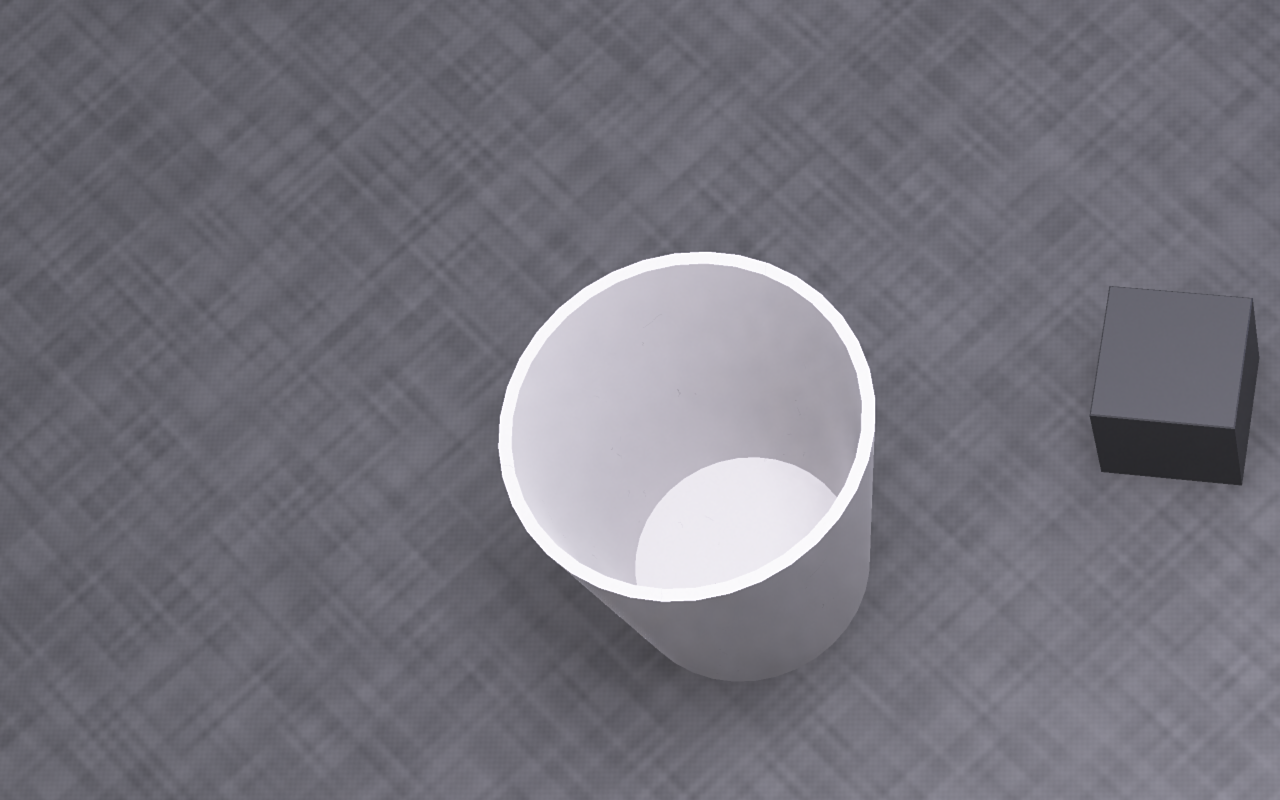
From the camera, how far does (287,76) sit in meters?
1.05

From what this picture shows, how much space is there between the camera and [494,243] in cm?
102.1

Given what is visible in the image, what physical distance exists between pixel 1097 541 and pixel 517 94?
0.20m

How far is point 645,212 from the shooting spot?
1.02 m

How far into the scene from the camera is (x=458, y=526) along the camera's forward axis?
3.244 ft

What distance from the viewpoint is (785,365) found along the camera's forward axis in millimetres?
934

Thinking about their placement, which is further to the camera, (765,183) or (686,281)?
(765,183)

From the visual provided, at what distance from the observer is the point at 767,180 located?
1.01 m

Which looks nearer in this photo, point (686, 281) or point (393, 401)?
point (686, 281)

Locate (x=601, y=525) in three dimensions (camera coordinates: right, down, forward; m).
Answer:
(-0.009, 0.031, 0.950)

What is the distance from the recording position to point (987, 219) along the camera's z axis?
3.269 ft

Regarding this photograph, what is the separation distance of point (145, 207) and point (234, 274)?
0.112ft

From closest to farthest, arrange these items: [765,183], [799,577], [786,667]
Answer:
[799,577]
[786,667]
[765,183]

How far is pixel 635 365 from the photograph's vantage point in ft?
3.07

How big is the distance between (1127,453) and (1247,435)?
1.23 inches

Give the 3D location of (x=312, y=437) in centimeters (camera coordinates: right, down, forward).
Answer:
(-8.4, 1.0, 100.7)

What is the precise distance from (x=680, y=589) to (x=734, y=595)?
1.2 cm
